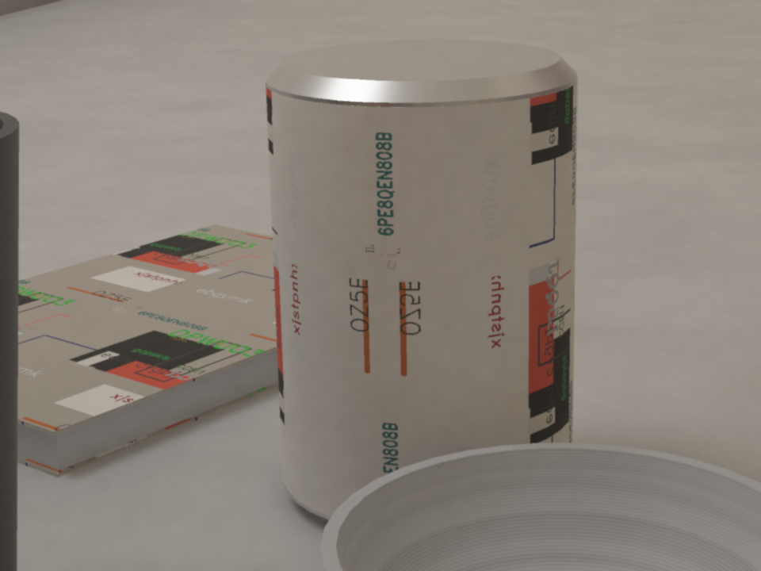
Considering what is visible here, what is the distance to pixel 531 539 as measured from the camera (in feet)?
1.127

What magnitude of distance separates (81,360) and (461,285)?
0.158 metres

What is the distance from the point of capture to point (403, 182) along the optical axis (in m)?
0.346

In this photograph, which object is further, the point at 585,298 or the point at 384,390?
the point at 585,298

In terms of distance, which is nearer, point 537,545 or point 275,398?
point 537,545

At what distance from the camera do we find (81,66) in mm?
1116

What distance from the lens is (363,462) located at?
36.9 centimetres

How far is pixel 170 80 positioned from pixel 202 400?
620 mm

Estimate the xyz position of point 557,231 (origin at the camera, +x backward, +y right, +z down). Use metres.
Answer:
(-0.366, 0.041, -0.013)

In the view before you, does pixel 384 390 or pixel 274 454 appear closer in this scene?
pixel 384 390

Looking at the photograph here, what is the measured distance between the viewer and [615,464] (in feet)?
1.131

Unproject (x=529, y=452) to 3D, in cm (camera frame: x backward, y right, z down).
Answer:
(-34.7, 3.3, 3.7)

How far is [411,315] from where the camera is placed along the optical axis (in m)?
0.355

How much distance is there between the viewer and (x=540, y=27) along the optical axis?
1.263m

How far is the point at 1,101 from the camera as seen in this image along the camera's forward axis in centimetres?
98.4

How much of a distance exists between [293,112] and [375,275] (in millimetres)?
41

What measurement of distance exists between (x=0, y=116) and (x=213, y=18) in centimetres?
106.5
